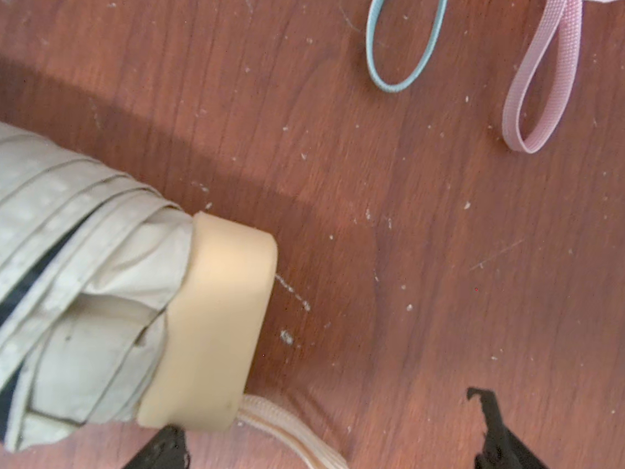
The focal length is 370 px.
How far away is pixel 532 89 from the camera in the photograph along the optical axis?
0.452 ft

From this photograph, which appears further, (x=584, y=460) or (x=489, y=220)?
(x=584, y=460)

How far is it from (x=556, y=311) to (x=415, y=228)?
0.258ft

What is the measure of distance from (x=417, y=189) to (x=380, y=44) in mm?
47

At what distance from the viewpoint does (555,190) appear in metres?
0.147

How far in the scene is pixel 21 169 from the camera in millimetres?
83

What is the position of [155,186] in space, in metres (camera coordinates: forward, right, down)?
(0.116, -0.046, -0.013)

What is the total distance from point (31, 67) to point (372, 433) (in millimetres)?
153

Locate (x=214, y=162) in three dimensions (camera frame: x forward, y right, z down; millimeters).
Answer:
(118, -30, -21)

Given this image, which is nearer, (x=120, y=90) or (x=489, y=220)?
(x=120, y=90)

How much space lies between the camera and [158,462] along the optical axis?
0.085m

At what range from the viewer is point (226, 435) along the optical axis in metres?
0.128

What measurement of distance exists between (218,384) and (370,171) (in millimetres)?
78

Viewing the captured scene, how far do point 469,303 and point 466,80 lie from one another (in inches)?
3.11

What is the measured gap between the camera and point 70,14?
0.350 ft

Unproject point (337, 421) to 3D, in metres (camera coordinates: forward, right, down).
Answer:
(0.136, 0.010, 0.064)

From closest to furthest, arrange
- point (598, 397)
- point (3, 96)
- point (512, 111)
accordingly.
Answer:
point (3, 96)
point (512, 111)
point (598, 397)

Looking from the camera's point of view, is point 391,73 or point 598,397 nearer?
point 391,73

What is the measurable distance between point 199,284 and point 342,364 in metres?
0.064

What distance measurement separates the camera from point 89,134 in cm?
11.1

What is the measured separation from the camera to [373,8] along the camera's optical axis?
11.3 cm

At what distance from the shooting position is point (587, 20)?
5.45 inches

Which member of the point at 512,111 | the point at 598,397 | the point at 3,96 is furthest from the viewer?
the point at 598,397
